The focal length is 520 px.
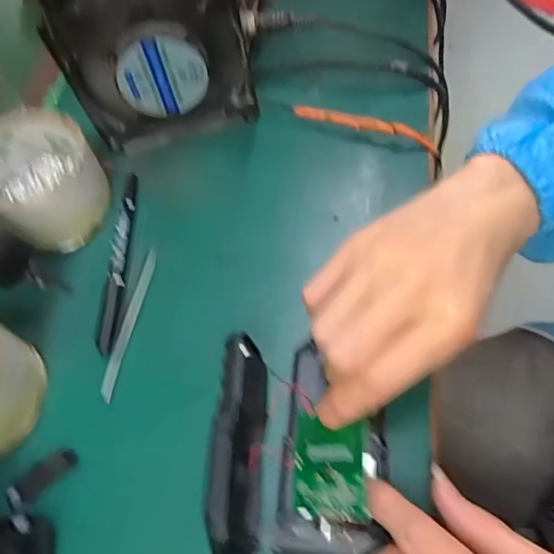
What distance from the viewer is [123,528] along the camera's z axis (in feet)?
0.949

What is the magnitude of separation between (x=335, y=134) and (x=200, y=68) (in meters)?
0.110

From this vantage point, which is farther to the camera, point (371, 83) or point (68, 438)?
point (371, 83)

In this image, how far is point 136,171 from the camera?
399 mm

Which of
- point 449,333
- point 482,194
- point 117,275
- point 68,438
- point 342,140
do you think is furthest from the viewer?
point 342,140

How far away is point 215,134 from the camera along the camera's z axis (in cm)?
40.9

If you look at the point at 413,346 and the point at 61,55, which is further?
the point at 61,55

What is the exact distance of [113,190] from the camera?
1.287 feet

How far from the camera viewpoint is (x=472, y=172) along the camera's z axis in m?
0.291

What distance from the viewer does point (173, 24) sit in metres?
0.339

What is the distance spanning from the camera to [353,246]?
0.914 feet

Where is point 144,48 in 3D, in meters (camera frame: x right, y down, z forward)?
(-0.085, -0.146, 0.333)

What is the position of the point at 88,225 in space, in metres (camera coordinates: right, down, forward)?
(-0.136, -0.037, 0.375)

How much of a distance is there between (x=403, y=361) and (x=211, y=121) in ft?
0.830

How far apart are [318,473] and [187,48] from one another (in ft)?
0.895

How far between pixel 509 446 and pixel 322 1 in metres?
0.428

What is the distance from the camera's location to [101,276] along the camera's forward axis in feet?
1.155

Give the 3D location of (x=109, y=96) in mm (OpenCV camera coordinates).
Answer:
(-124, -133, 386)

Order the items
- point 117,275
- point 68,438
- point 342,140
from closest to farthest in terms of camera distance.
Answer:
point 68,438
point 117,275
point 342,140

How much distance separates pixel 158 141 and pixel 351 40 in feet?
0.552

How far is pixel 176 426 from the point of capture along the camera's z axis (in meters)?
0.319

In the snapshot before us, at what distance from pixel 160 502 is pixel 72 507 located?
5.0 centimetres

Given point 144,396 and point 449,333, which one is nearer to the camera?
point 449,333
